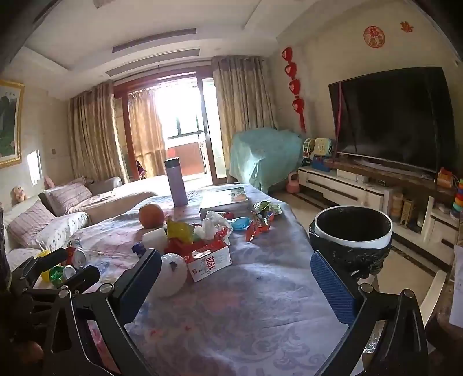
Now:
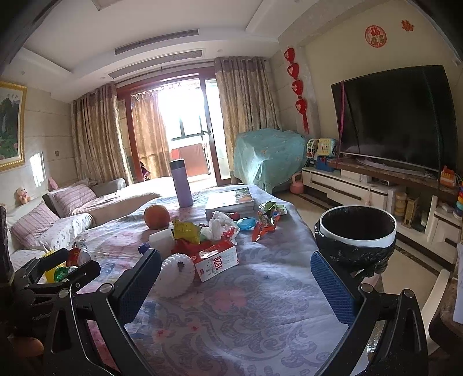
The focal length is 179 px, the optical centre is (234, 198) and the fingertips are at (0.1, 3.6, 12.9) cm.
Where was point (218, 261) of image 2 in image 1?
[210, 261]
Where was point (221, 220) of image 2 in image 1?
[214, 220]
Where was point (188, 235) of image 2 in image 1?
[181, 234]
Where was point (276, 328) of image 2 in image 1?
[269, 329]
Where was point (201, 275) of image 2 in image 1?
[193, 275]
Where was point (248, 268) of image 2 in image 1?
[241, 269]
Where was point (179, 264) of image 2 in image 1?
[172, 264]
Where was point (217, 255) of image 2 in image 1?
[210, 255]
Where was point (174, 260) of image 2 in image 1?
[166, 260]
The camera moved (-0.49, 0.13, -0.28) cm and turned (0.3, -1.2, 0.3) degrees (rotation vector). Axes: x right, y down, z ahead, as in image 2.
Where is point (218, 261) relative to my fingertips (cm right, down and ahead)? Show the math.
Match in image 1: (210, 261)
Lens distortion: small
Without the rotation = (210, 261) rotated by (-0.3, 1.2, -0.3) degrees = (214, 262)
Disparity in x = 214 − 218 = -4 px, too small to triangulate
Estimated depth ≈ 29.9 cm
Right of the camera ≈ -2.9 cm
Down from the camera ≈ 11.2 cm
Offset = (right, down, depth) − fingertips = (-2.9, 11.2, 29.9) − (0.1, 3.6, 12.9) = (-3.0, 7.6, 17.0) cm
If I closed now, would that point be between the fingertips? no
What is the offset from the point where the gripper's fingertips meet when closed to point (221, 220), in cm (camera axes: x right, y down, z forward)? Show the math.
Match in image 1: (214, 220)
Lens distortion: small
Without the rotation = (214, 220) rotated by (-0.3, 1.2, -0.3) degrees = (218, 221)
Disparity in x = 218 − 221 = -3 px, too small to triangulate
Estimated depth ≈ 36.2 cm
Right of the camera ≈ -2.6 cm
Down from the camera ≈ 4.6 cm
Offset = (right, down, depth) − fingertips = (-2.6, 4.6, 36.2) − (0.1, 3.6, 12.9) = (-2.7, 1.0, 23.3) cm
If I closed now, would that point be between the fingertips? no
